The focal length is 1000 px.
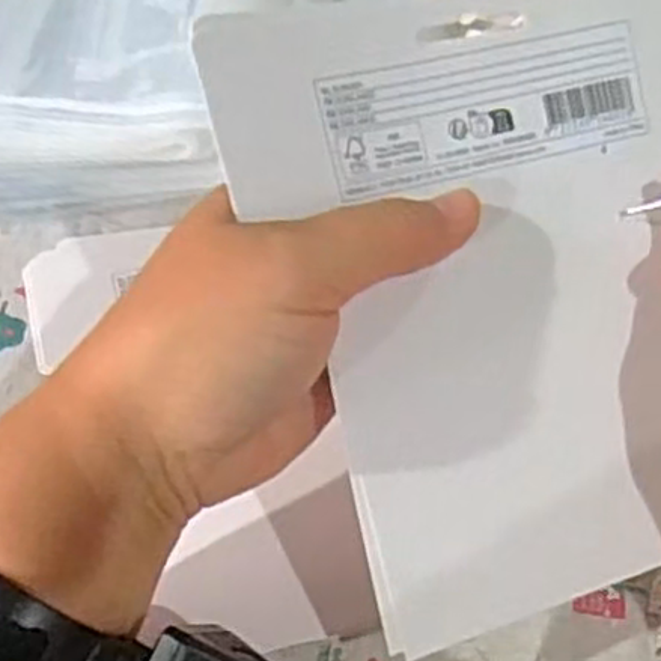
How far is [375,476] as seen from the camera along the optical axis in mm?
276

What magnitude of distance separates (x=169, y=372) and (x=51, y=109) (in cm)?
24.2

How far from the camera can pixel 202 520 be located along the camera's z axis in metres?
0.33

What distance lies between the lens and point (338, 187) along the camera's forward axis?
0.28 metres

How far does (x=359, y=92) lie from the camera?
0.28 m

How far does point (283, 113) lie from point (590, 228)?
0.321 feet

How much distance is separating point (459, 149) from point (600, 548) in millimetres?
126

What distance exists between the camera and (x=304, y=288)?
246 millimetres

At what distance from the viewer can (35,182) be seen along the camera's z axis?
16.84 inches

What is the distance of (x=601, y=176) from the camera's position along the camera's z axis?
0.985ft

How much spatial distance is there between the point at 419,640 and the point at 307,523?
0.07m

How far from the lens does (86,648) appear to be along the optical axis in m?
0.24

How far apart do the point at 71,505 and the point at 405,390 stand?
0.10 metres

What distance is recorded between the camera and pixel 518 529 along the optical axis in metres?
0.29

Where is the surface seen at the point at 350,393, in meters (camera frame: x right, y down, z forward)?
(0.005, 0.018, 0.274)

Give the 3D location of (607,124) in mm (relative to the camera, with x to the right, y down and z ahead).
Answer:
(82, -60, 301)

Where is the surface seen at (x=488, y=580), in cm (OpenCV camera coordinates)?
(4.6, 7.3, 28.5)
